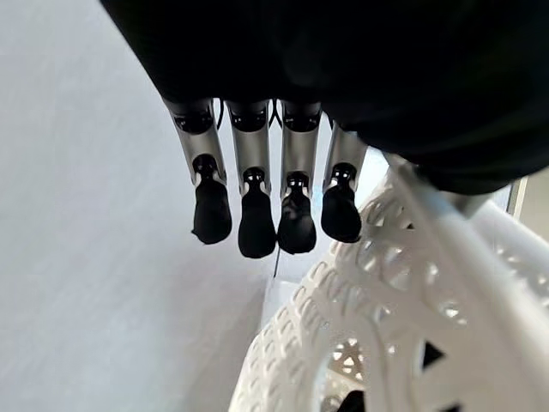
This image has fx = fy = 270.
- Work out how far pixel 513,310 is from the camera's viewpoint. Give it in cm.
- 7.7 cm.
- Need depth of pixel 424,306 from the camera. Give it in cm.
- 9.8 cm.
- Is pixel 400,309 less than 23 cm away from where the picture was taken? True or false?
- True.
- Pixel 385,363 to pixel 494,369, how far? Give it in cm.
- 7.4 cm.
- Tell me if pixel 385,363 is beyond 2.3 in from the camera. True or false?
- True.
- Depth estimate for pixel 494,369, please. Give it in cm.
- 7.4 cm.
